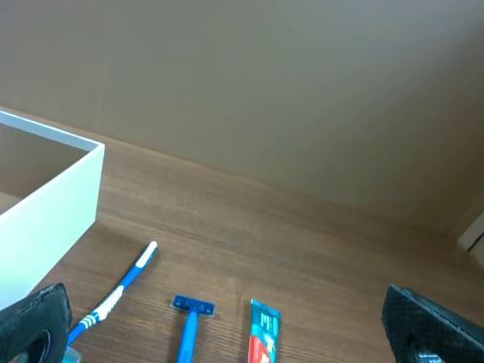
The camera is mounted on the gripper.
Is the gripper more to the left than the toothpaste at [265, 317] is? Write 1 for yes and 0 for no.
1
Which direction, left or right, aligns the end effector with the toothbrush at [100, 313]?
My answer: left.
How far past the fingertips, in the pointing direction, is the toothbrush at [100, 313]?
Close to 13.1 cm.
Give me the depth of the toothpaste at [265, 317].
Depth: 32.6 cm.
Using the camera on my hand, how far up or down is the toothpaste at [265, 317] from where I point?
Roughly 18.8 cm down.
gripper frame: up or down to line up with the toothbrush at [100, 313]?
Go down.
